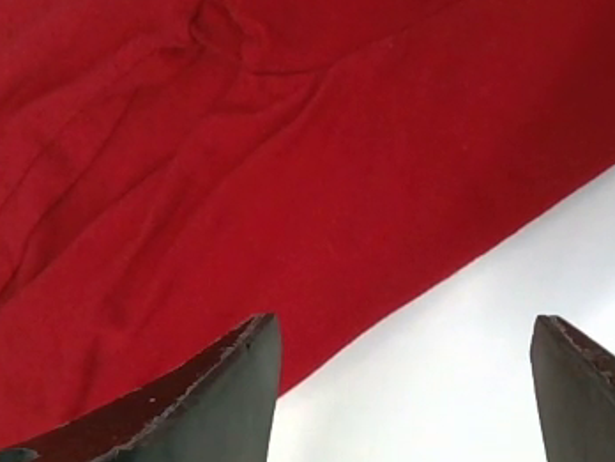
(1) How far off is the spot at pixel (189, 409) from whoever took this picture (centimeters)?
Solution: 9.3
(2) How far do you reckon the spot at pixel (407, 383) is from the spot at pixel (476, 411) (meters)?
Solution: 0.032
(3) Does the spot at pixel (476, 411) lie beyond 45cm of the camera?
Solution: No
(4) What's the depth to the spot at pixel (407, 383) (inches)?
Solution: 11.2
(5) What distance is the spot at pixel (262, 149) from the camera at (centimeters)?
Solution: 30.0
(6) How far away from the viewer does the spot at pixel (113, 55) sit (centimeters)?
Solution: 31.8
